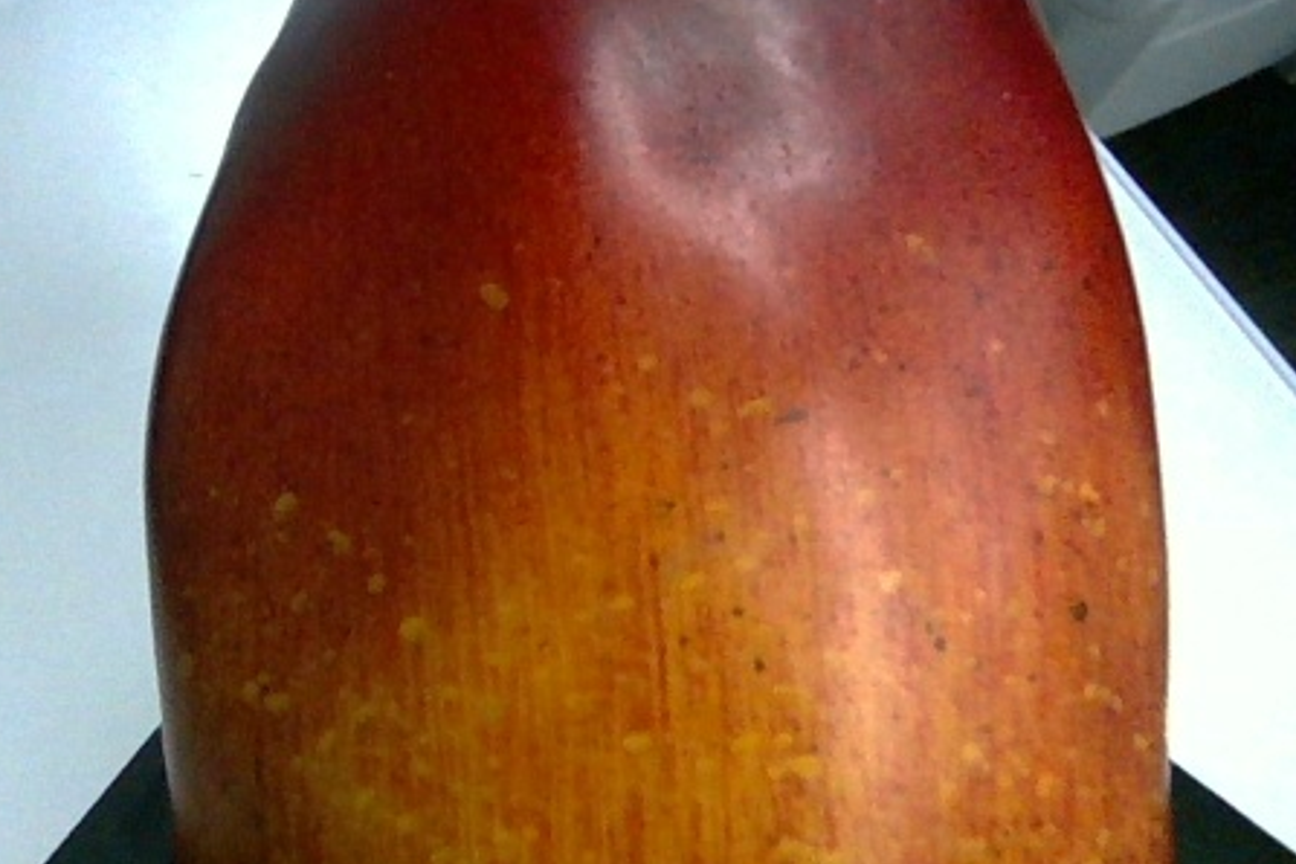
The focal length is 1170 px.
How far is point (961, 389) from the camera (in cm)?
6.1
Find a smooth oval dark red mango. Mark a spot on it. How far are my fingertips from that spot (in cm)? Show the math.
Where the fingertips would meet: at (595, 628), depth ≈ 10.0 cm
Smooth oval dark red mango: at (671, 485), depth ≈ 5.8 cm
Ahead = object depth - fingertip depth = 5.8 - 10.0 = -4.2 cm
Right of the fingertips ≈ 0.0 cm
Down from the fingertips ≈ -1.7 cm
Distance = sqrt(ahead^2 + right^2 + down^2) = sqrt((-4.2)^2 + 0.0^2 + (-1.7)^2) = 4.5 cm
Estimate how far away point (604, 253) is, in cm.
6.0
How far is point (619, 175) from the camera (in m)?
0.062
